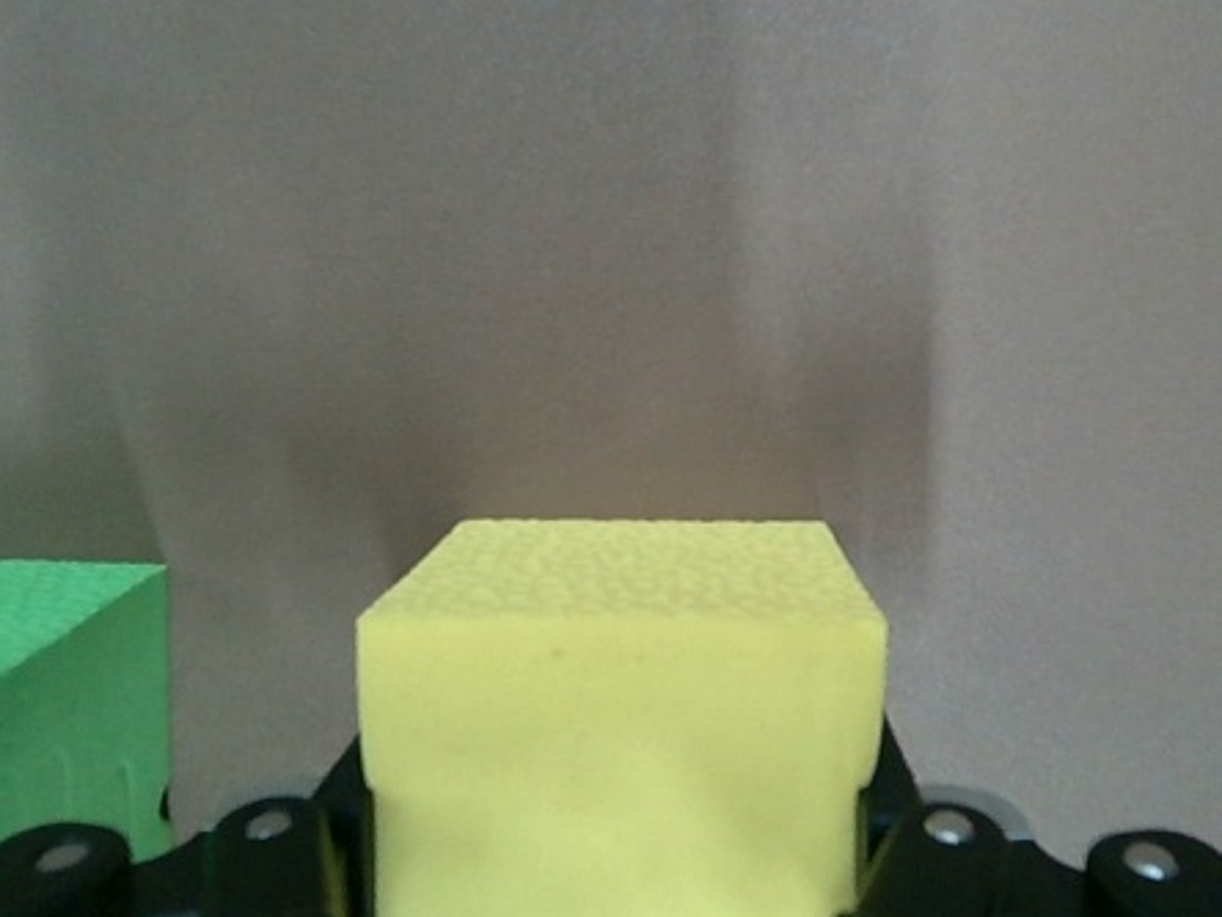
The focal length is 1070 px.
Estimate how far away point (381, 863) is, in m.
0.12
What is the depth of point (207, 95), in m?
0.17
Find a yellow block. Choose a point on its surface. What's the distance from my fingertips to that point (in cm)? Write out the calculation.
Where the fingertips would meet: pixel (635, 773), depth ≈ 16.4 cm
Yellow block: pixel (623, 717), depth ≈ 12.0 cm
Forward = object depth - fingertip depth = 12.0 - 16.4 = -4.4 cm
Right of the fingertips ≈ 0.1 cm
Down from the fingertips ≈ -2.3 cm
Distance = √(forward² + right² + down²) = √((-4.4)² + 0.1² + (-2.3)²) = 5.0 cm
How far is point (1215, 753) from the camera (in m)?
0.19
